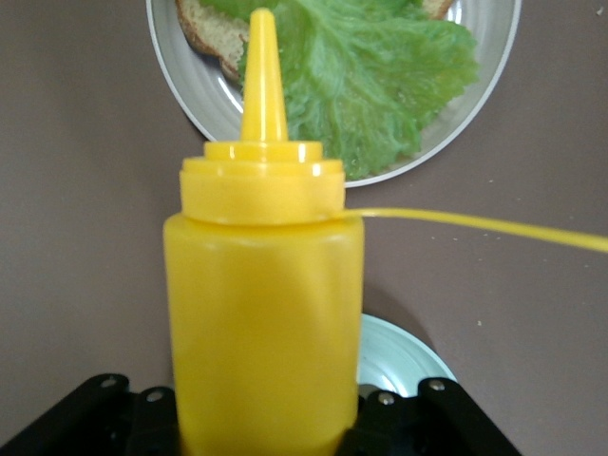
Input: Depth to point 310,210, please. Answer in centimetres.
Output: 8 cm.
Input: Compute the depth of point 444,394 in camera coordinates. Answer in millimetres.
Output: 103 mm.
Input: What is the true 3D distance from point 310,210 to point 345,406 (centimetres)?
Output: 5 cm.
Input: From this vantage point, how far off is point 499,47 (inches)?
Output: 8 in.
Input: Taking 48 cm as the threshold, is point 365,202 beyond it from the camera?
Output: No.
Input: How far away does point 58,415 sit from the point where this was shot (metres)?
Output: 0.09 m.
